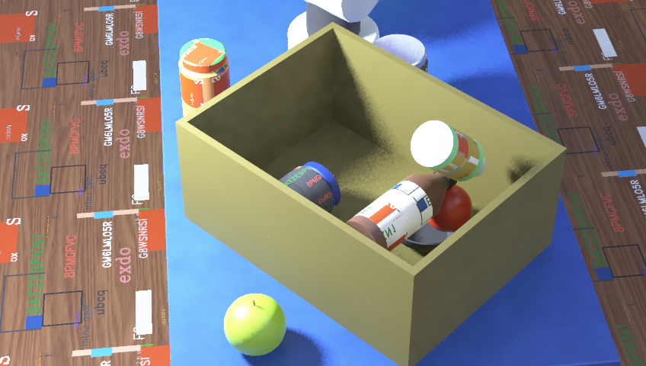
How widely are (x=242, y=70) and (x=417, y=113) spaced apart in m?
0.358

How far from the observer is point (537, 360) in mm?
1614

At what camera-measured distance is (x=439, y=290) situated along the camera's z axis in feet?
5.116

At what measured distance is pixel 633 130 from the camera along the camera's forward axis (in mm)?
2949

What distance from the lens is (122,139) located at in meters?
2.928

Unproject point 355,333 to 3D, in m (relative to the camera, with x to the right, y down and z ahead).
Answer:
(0.041, 0.189, 1.641)

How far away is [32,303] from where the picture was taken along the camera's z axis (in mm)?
2565

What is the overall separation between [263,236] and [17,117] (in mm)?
1464

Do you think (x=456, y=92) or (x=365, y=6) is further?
(x=365, y=6)

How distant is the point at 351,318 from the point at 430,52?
60.0 cm

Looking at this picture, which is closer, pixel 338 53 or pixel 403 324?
pixel 403 324

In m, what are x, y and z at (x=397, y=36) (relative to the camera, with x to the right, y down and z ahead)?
(0.108, -0.212, 1.906)

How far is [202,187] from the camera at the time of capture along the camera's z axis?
1.725 m

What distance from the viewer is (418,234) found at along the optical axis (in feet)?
5.794

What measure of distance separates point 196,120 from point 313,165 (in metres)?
0.174

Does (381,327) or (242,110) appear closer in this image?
(381,327)

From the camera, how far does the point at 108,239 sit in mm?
2697
